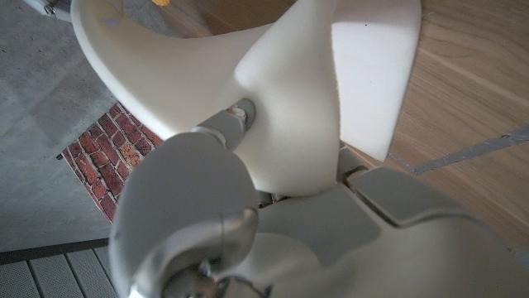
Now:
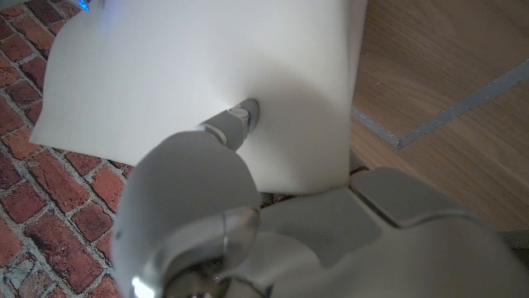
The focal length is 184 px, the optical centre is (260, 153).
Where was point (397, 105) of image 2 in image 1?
[406, 148]
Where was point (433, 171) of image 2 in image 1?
[446, 195]
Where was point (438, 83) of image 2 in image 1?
[429, 142]
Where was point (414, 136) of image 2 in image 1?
[424, 169]
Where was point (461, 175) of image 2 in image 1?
[468, 202]
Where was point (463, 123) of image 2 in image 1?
[455, 169]
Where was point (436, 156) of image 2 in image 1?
[444, 185]
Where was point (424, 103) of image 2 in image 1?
[424, 151]
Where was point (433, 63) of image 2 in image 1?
[422, 130]
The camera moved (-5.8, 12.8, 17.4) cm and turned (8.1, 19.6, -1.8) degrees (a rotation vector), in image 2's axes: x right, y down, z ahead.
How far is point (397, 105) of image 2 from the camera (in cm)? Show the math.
Match in image 1: (406, 148)
Lens distortion: small
Without the rotation = (406, 148) rotated by (-8.1, -19.6, 1.8) degrees = (323, 176)
Shift in x = 323 - 397 = -74 px
Pixels from centre = 323 - 260 = 63 px
Depth = (focal length * move right - pixels from centre * move ahead) / shift = (184 * (-5.8) - 63 * 17.4) / (-74) = (-1067.2 - 1096.2) / (-74) = -2163.4 / (-74) = 29.2 cm
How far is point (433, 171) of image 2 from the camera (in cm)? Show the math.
Match in image 1: (446, 195)
Lens distortion: small
Without the rotation = (446, 195) rotated by (-8.1, -19.6, 1.8) degrees = (351, 215)
Shift in x = 351 - 433 = -82 px
Pixels from centre = 351 - 260 = 91 px
Depth = (focal length * move right - pixels from centre * move ahead) / shift = (184 * (-5.8) - 91 * 17.4) / (-82) = (-1067.2 - 1583.4) / (-82) = -2650.6 / (-82) = 32.3 cm
